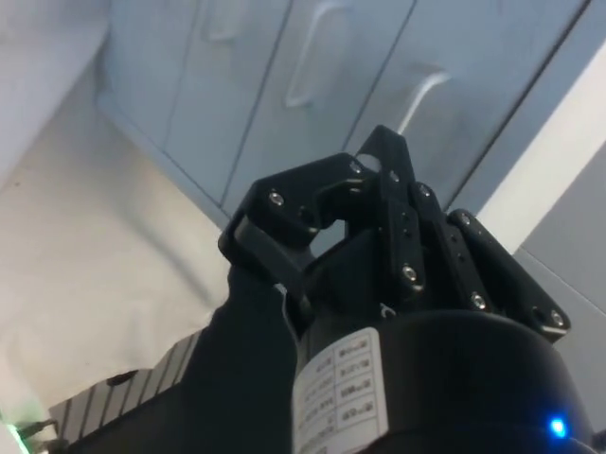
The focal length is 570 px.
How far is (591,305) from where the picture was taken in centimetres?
120.9

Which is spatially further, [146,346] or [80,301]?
[146,346]

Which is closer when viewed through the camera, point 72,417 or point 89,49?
point 89,49

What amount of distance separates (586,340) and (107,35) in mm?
1151

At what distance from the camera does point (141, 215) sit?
68.3 cm

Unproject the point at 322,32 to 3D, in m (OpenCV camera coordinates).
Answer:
(0.010, -0.121, 0.342)

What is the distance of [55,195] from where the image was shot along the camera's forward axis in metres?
0.571

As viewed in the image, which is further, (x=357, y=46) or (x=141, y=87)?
(x=141, y=87)

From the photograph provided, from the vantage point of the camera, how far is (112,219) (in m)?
0.654

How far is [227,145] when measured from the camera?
43.1 cm

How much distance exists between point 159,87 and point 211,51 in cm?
7.4

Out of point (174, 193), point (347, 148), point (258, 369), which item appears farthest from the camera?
point (258, 369)

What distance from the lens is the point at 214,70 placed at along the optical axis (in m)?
0.414

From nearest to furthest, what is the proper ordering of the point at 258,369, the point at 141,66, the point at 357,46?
the point at 357,46, the point at 141,66, the point at 258,369

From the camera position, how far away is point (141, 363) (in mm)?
936

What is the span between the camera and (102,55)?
49.4 cm

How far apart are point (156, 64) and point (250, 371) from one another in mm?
827

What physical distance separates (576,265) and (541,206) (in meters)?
0.815

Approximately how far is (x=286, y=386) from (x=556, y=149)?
0.920 metres

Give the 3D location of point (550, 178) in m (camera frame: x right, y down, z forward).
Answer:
(0.169, -0.041, 0.399)

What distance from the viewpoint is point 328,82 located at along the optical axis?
350mm

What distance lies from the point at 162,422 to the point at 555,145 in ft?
3.218

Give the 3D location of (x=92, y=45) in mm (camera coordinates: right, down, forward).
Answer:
(-173, -156, 473)
